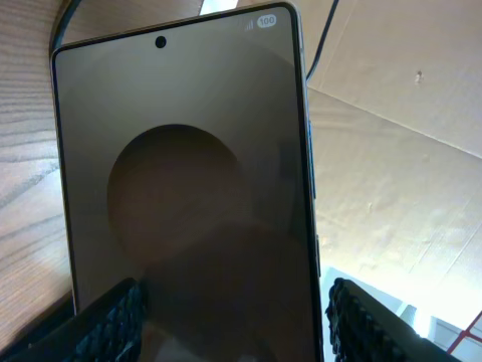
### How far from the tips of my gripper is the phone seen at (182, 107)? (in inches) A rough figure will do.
2 in

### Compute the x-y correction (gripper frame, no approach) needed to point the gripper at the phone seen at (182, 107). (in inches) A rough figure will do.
1 in left and 2 in up

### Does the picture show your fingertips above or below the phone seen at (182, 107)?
below

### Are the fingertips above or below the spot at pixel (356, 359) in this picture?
above

